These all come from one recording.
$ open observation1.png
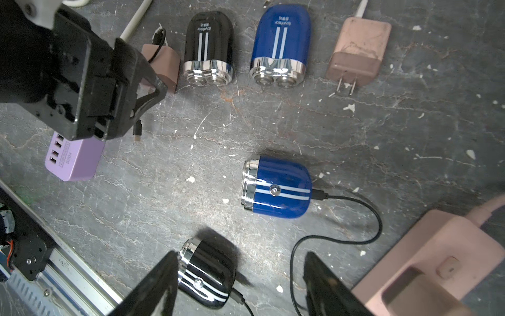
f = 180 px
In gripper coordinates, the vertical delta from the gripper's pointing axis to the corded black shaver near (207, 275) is 10.5cm down.
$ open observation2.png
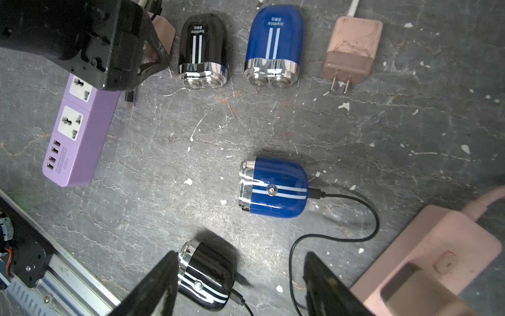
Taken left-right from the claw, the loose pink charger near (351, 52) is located 9.8cm right.
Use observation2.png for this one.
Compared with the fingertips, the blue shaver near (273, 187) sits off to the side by 2.8cm right.
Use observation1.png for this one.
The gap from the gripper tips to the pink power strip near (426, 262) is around 17.3cm.
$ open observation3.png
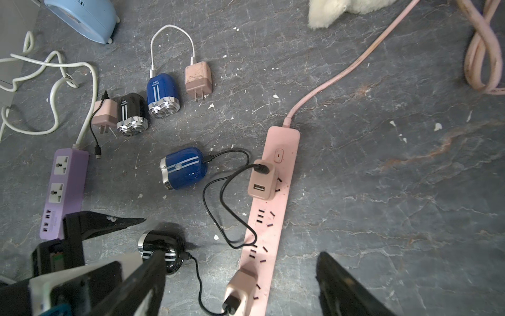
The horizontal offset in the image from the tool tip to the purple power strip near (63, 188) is 33.8cm left.
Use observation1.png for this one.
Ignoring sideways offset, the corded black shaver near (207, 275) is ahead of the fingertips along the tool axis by 5.6cm.
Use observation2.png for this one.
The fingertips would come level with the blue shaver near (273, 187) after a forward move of 7.9cm.
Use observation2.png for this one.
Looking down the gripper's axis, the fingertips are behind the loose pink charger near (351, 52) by 12.3cm.
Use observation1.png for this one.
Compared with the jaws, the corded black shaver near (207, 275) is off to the left.
